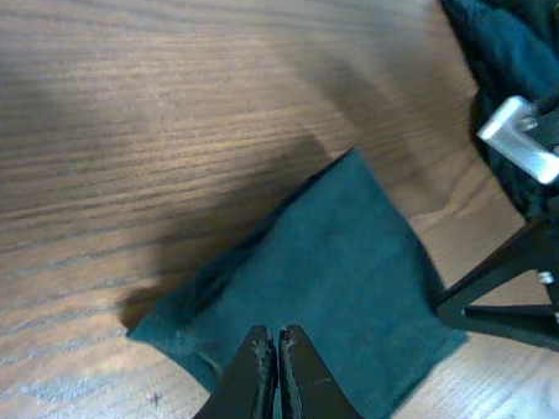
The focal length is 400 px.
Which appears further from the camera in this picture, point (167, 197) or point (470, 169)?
point (470, 169)

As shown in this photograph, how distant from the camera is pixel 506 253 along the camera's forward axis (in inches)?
7.97

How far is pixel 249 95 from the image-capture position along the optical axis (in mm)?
284

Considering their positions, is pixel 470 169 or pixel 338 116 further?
pixel 470 169

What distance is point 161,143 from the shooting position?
240 millimetres

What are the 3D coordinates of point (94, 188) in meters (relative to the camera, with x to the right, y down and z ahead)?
(-0.099, -0.011, 0.214)

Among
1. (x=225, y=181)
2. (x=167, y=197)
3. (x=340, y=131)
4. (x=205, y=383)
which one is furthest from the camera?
(x=340, y=131)

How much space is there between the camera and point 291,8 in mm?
331

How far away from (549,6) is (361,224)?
0.41 m

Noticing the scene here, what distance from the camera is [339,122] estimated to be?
0.33m

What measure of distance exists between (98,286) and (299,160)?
0.526 ft

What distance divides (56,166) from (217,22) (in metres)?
0.15

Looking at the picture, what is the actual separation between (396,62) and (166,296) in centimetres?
31.4

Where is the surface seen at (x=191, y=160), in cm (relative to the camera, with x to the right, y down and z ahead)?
(-5.5, -3.1, 24.9)

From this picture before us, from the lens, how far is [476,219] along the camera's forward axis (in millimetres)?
400

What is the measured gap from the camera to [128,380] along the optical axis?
7.87 inches

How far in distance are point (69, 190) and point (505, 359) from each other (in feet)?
1.26

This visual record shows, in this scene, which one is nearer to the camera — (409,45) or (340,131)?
(340,131)

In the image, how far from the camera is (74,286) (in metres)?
0.20

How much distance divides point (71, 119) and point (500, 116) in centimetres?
21.8

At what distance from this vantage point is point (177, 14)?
0.882ft

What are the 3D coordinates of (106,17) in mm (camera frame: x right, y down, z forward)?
(-105, -117, 241)

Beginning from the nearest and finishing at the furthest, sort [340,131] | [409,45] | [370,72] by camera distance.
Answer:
[340,131] < [370,72] < [409,45]
